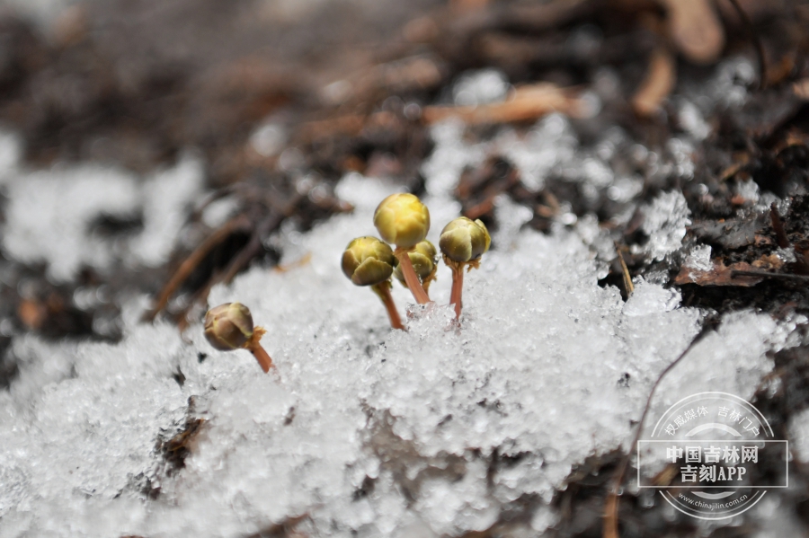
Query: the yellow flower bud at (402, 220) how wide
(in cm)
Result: 1.2 cm
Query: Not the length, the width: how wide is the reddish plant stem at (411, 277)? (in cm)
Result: 0.3 cm
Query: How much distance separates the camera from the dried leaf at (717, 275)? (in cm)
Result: 16.3 cm
